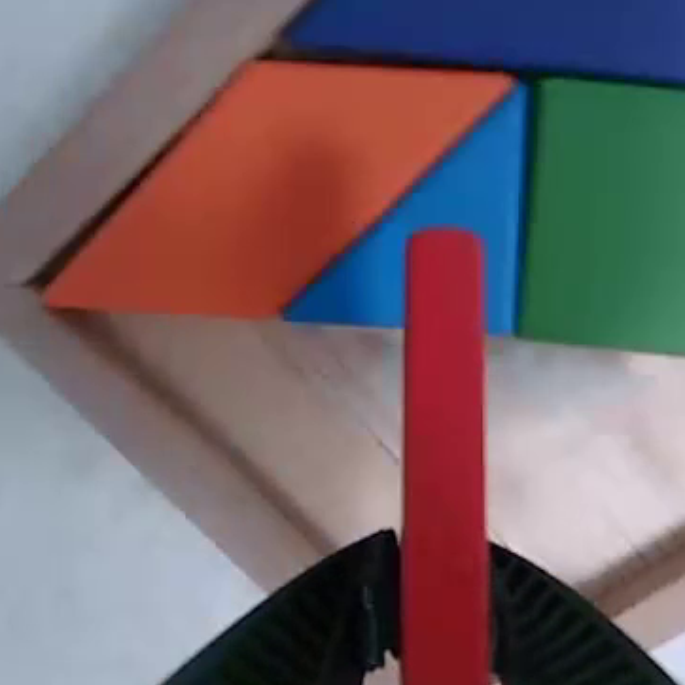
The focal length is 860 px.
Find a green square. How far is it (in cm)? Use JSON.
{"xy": [663, 188], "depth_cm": 13.3}
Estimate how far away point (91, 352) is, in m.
0.146
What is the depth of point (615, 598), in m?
0.166
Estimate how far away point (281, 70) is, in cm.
12.7
